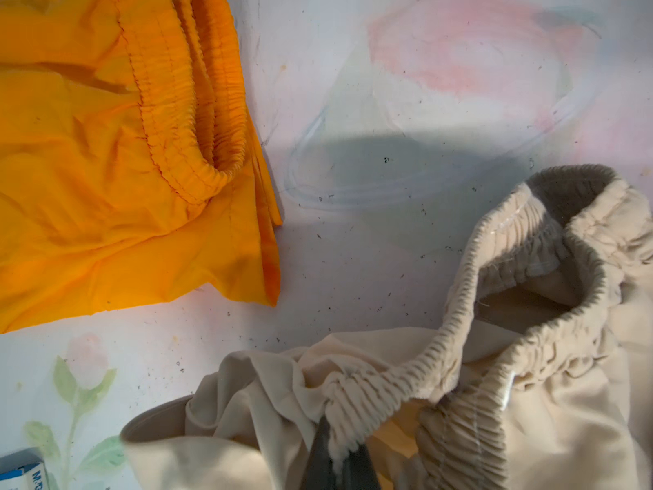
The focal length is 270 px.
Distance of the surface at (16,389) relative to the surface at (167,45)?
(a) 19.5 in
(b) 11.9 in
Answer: (b) 11.9 in
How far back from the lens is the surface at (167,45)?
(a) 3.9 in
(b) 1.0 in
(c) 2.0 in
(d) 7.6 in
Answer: (d) 7.6 in
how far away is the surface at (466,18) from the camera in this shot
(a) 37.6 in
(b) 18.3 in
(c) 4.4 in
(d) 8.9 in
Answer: (d) 8.9 in
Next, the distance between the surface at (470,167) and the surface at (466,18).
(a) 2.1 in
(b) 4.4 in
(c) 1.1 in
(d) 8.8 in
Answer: (b) 4.4 in
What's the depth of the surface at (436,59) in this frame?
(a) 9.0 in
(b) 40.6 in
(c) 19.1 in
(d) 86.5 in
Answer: (a) 9.0 in
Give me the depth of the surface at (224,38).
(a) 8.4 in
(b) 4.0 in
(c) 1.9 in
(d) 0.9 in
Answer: (a) 8.4 in
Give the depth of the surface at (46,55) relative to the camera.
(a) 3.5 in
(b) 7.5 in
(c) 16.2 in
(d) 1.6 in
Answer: (b) 7.5 in
